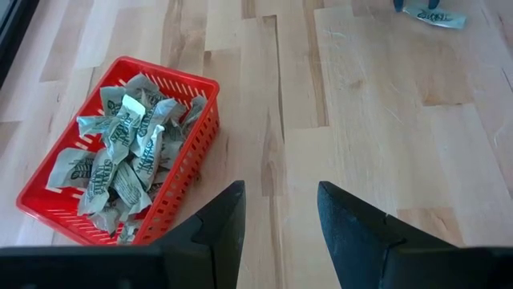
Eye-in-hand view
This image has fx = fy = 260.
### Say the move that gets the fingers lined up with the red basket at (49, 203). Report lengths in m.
Slide 0.183 m left and 0.060 m down.

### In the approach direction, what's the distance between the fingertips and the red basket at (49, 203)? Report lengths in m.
Around 0.085 m to go.

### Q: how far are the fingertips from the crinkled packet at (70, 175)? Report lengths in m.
About 0.192 m straight-line.

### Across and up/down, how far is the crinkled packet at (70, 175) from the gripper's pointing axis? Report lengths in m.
The gripper should go 0.165 m left and 0.038 m down.

